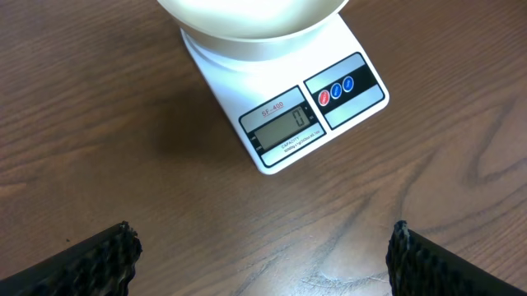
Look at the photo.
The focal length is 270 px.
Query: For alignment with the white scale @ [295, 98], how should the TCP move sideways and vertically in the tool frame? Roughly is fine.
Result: 28 millimetres to the right and 3 millimetres up.
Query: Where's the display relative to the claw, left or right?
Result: Right.
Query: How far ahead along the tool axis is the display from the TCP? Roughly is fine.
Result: 168 millimetres.
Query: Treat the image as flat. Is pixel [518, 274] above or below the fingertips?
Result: Below.
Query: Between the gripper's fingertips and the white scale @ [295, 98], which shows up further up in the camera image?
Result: The white scale @ [295, 98].
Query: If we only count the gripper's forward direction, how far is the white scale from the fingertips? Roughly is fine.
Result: 181 millimetres.
